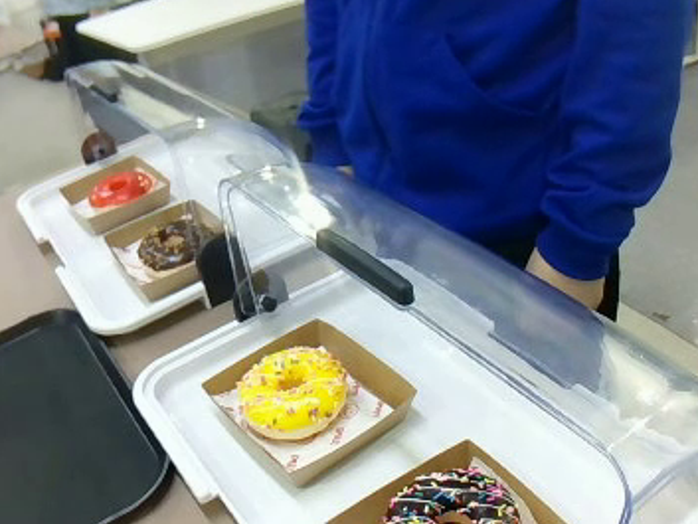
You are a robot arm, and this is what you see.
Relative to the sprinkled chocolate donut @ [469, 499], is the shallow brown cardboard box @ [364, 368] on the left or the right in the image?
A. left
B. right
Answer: A
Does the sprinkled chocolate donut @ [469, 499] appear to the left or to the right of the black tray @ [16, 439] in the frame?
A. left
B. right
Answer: B
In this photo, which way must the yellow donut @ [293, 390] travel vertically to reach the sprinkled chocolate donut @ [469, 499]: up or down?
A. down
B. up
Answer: A
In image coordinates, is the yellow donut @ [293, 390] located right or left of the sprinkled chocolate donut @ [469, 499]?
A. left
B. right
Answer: A
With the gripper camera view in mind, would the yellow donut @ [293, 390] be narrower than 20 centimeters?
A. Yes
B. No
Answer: A
